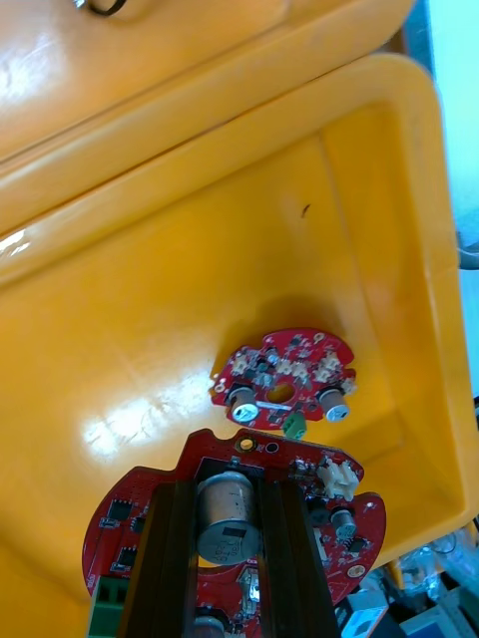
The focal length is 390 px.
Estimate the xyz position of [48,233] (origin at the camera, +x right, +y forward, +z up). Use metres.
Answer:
(-0.060, 0.130, 0.025)

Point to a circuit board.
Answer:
(125, 518)

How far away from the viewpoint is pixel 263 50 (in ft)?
0.389

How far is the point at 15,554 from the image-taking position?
0.932ft

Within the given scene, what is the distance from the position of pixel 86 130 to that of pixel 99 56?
2.66 inches

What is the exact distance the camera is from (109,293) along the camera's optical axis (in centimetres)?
21.1

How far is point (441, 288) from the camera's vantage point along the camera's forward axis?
0.175 m

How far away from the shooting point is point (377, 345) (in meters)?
0.268

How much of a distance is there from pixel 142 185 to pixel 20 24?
9.3 cm

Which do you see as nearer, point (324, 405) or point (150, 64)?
point (150, 64)

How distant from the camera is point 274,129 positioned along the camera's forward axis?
0.130 m

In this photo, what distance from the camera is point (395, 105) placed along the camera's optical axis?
5.32 inches

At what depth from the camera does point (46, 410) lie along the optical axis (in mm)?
235

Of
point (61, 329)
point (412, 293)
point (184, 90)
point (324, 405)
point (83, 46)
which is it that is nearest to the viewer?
point (184, 90)

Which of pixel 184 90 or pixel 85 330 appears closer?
pixel 184 90

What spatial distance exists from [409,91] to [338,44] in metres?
0.031

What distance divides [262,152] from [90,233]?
0.065 meters

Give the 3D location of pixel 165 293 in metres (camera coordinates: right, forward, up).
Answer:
(-0.036, 0.217, 0.009)
